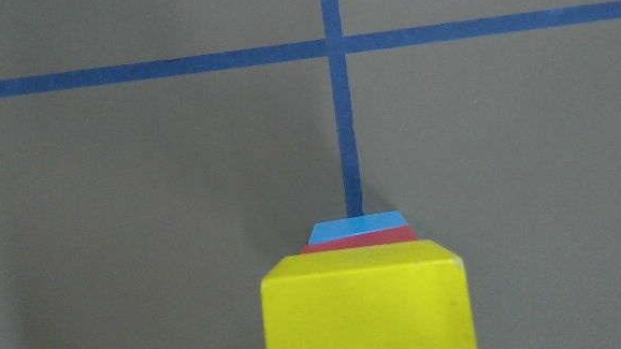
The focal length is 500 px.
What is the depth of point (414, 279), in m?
0.133
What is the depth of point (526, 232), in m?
0.281
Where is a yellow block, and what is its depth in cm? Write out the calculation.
Location: (369, 313)
Edges: (263, 311), (471, 311)
Span in pixels = 471 - 263 = 208 px
Real span: about 5.5 cm
Distance = focal length * real span / span in pixels = 500 * 5.5 / 208 = 13.2 cm
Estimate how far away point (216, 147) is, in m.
0.285
